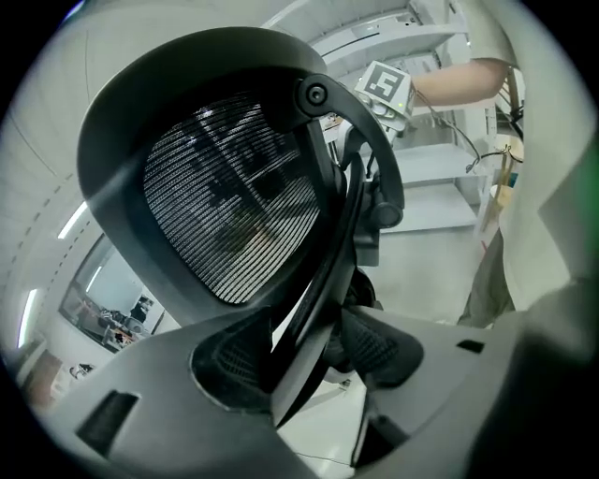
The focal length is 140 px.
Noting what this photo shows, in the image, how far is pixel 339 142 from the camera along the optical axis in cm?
24.9
